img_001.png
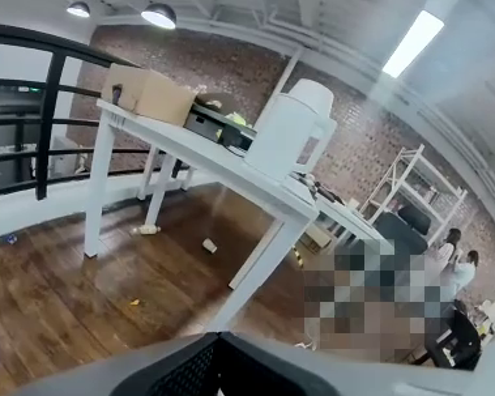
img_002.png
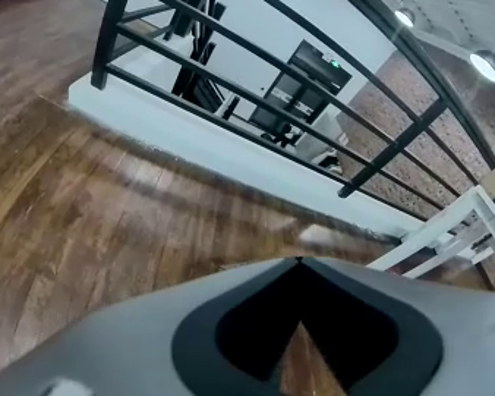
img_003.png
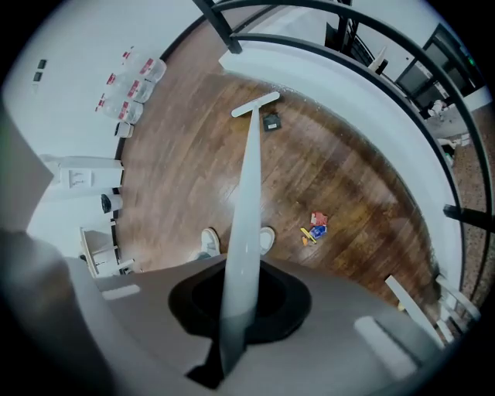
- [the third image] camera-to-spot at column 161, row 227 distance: 858 mm.
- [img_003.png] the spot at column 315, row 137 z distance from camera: 430 mm.
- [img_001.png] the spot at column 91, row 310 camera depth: 566 mm.
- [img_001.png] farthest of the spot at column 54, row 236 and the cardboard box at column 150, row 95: The spot at column 54, row 236.
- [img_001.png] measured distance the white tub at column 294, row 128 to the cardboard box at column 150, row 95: 430 mm.
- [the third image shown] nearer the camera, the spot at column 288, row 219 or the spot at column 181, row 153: The spot at column 288, row 219.
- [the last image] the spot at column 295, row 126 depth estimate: 452 mm.
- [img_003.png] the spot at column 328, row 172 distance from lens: 427 mm.
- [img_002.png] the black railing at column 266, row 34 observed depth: 4162 mm.
